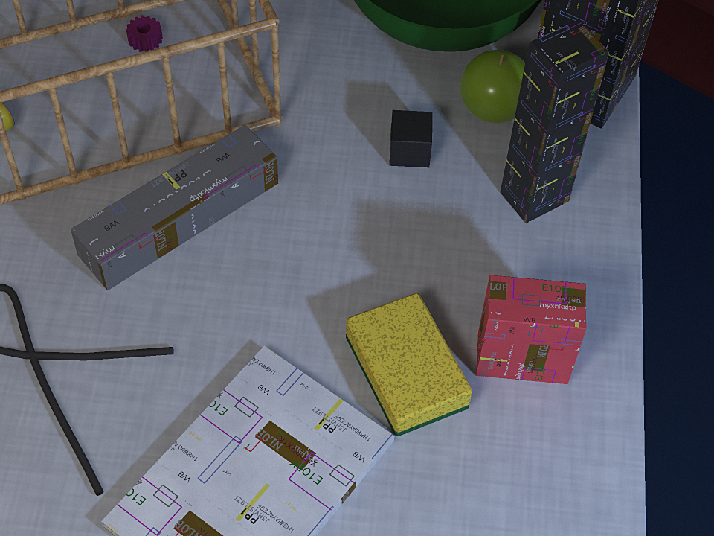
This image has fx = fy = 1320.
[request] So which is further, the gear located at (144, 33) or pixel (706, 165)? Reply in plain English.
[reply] Of the pair the gear located at (144, 33) and pixel (706, 165), the one farther out is pixel (706, 165).
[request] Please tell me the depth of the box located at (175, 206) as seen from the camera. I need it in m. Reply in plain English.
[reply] The box located at (175, 206) lies at roughly 1.064 metres from the camera.
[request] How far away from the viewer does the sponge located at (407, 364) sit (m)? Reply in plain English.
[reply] In this image, the depth of the sponge located at (407, 364) is roughly 1.002 metres.
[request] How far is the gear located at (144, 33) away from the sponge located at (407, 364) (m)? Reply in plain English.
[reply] The Euclidean distance from the gear located at (144, 33) to the sponge located at (407, 364) measures 0.417 metres.
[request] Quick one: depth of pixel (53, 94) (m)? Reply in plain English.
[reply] Along the camera's viewing axis, pixel (53, 94) is 1.024 metres out.
